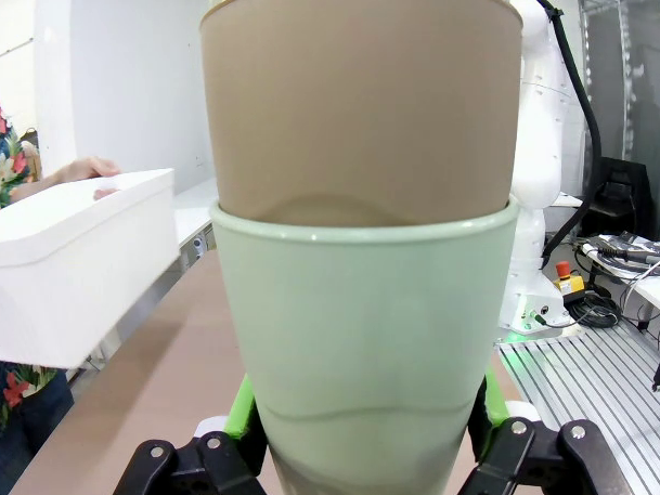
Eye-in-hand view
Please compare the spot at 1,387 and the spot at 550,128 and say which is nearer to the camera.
Should be the spot at 1,387.
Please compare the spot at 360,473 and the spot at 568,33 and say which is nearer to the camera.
Should be the spot at 360,473.
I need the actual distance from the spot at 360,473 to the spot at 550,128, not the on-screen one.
approx 28.8in
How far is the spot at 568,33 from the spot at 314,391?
The distance is about 175.7in.
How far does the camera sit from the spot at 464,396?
Somewhere near 3.7in.
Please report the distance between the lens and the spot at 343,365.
It's roughly 3.2in from the lens.
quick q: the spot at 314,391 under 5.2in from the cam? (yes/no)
Yes
